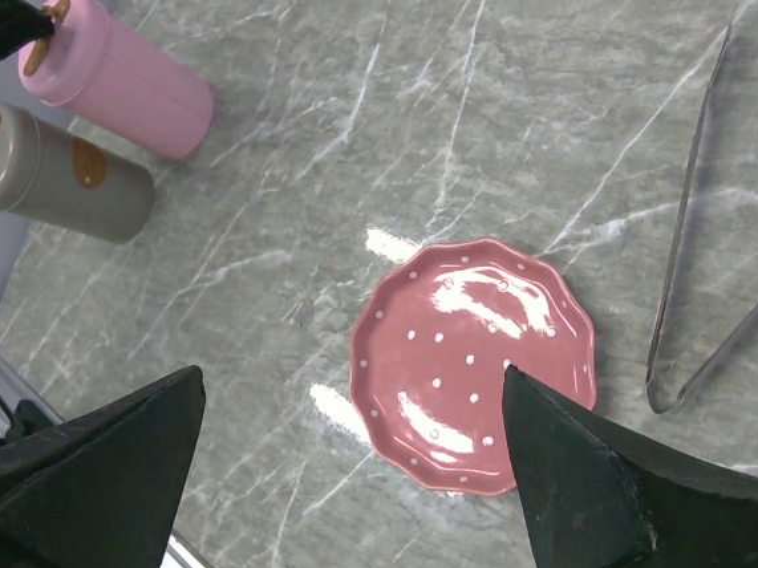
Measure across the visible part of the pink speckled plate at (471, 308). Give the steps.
Real span ≈ 19.7 cm
Opposite edges: (379, 453), (557, 272)
Span in pixels = √((557 - 379)² + (453 - 272)²) = 254 px
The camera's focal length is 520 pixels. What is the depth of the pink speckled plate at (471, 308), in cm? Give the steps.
Depth = focal length × real span / span in pixels = 520 × 19.7 / 254 = 40.3 cm
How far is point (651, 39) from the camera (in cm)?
39.1
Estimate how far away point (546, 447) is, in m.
0.111
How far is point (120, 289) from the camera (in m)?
0.639
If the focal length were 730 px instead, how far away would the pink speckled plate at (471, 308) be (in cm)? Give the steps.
Depth = focal length × real span / span in pixels = 730 × 19.7 / 254 = 56.6 cm
